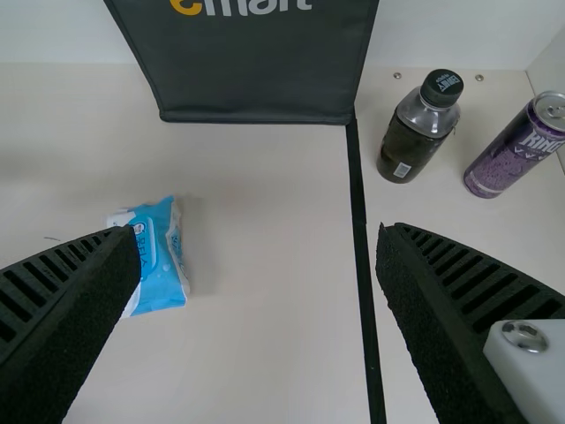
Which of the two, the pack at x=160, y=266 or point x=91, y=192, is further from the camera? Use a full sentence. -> Seen from the camera, of the pack at x=160, y=266 and point x=91, y=192 the further one is point x=91, y=192.
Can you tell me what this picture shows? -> A dark ridged gripper reaches over a pale surface with a blue and white packet, a dark bottle, a purple can and a dark bag.
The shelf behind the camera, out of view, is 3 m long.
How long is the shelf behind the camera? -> 3 m
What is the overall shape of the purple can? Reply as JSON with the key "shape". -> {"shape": "cylinder"}
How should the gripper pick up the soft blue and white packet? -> Close the fingers gently around its sides so the soft packet isn't crushed or torn.
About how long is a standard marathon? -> A standard marathon is about 42.2 kilometres long.
